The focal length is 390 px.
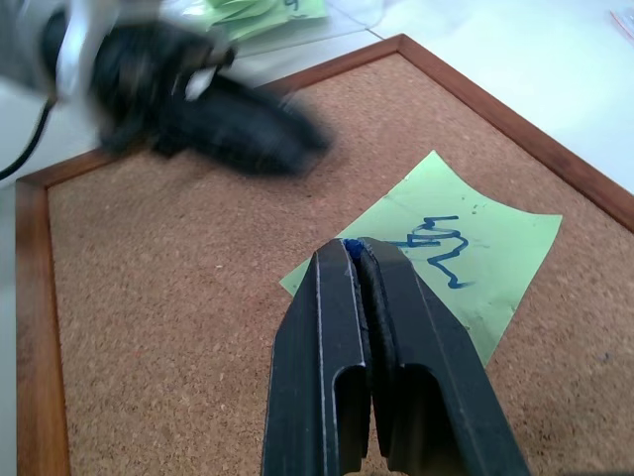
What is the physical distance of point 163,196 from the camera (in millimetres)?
230

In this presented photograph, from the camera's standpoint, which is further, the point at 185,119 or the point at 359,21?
the point at 359,21

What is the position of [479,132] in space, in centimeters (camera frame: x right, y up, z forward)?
(10.2, 6.4, 23.5)

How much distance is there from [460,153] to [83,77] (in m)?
0.193

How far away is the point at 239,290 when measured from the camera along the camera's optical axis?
0.186 metres

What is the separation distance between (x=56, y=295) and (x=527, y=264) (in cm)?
23.0

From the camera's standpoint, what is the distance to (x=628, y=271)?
0.558ft

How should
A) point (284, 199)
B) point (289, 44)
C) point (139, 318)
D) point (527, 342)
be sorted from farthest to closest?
point (289, 44) > point (284, 199) > point (139, 318) > point (527, 342)

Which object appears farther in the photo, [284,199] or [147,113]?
[284,199]

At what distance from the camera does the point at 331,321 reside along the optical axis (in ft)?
0.216

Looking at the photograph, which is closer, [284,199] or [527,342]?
[527,342]

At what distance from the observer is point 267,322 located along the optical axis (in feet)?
0.573

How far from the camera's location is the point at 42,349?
0.175 m

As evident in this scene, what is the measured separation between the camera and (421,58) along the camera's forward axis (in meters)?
0.285

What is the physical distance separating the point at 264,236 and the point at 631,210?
0.181m

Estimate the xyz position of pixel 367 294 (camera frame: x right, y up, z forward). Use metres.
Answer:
(0.011, -0.011, 0.076)

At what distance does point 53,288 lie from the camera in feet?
0.647

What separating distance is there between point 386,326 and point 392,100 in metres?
0.228

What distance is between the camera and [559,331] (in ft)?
0.516

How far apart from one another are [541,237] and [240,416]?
159 mm

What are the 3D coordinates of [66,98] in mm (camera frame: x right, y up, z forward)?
(-102, 58, 160)

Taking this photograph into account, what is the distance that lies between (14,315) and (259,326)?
0.416ft

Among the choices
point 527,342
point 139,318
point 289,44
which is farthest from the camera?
point 289,44
